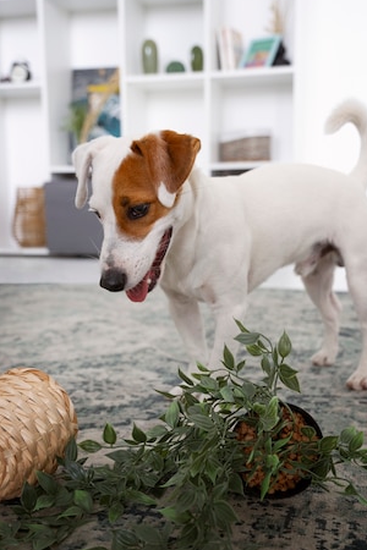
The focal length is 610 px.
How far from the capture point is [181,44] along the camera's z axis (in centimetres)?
451

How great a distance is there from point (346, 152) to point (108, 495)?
154 inches

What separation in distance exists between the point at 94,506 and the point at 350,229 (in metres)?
0.90

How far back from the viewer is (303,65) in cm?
400

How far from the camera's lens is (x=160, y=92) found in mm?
4595

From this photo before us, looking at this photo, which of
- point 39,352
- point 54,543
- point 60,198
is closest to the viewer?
point 54,543

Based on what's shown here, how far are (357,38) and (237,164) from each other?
49.6 inches

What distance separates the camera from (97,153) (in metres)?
1.18

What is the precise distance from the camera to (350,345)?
6.29ft

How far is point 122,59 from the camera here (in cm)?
417

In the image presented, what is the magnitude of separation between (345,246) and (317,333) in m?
0.64

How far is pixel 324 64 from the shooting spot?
4.39m

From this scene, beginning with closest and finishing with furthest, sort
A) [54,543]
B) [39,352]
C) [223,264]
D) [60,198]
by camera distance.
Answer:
1. [54,543]
2. [223,264]
3. [39,352]
4. [60,198]

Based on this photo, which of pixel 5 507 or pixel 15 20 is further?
pixel 15 20

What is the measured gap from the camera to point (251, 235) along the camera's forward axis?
1.36 metres

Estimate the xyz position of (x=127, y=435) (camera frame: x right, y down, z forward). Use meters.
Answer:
(-0.11, 0.32, 1.19)

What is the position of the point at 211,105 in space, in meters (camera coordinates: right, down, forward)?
(0.18, -1.12, 4.11)

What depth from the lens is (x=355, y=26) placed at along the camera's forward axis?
4.33m

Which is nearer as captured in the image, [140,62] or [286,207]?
[286,207]

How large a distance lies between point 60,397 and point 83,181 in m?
0.44

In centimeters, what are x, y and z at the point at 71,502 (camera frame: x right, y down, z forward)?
(-17, 34, 89)

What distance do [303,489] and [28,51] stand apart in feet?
14.9

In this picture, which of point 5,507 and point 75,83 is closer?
point 5,507
